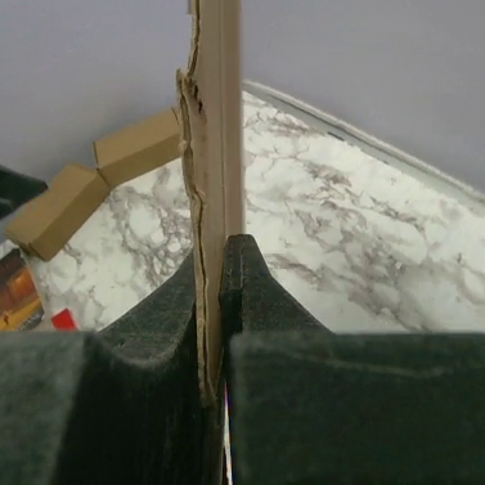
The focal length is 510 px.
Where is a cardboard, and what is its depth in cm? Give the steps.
Pixel: (50, 218)
Edge pixels: (22, 247), (96, 173)
Apparent size = sqrt((96 - 22)^2 + (247 - 173)^2) = 105 px
Real size: about 18.5 cm
Depth = focal length * real size / apparent size = 510 * 18.5 / 105 = 89.9 cm
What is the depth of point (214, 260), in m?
0.113
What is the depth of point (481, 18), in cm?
58.3
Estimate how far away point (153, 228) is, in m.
0.882
